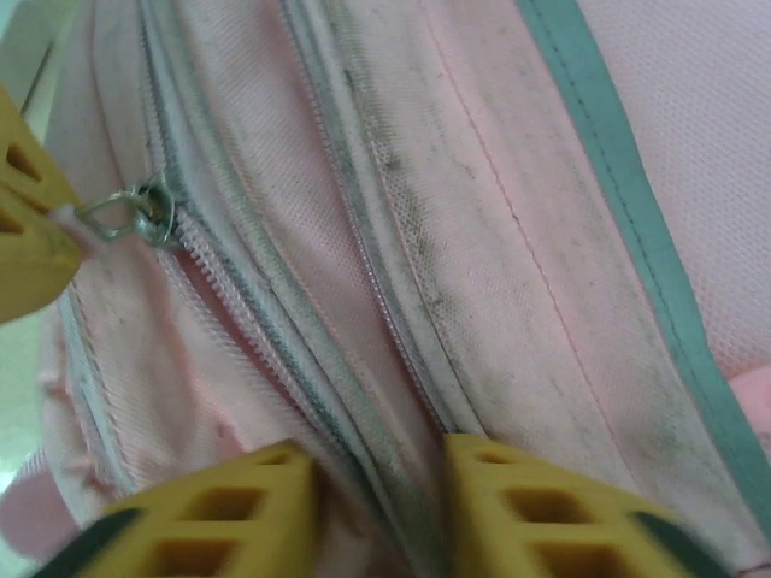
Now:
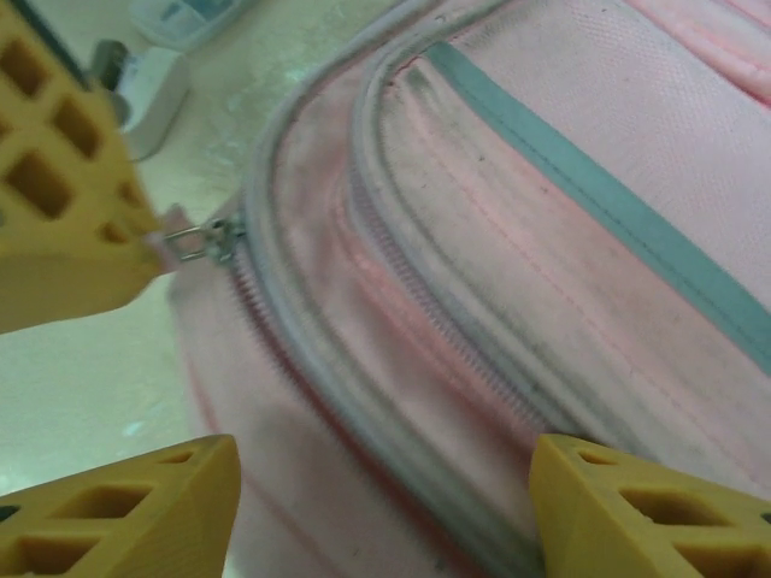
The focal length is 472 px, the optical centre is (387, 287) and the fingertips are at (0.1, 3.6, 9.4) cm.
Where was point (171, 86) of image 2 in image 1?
[20, 43]
